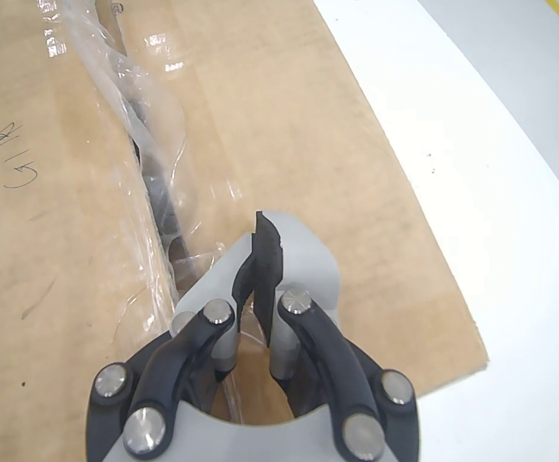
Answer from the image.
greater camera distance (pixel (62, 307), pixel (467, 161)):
pixel (467, 161)
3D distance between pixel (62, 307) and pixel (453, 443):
36.5 centimeters
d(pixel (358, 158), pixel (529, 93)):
160.9 centimeters
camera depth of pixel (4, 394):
10.2 centimeters
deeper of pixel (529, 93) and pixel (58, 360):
pixel (529, 93)
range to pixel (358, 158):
15.5 centimeters
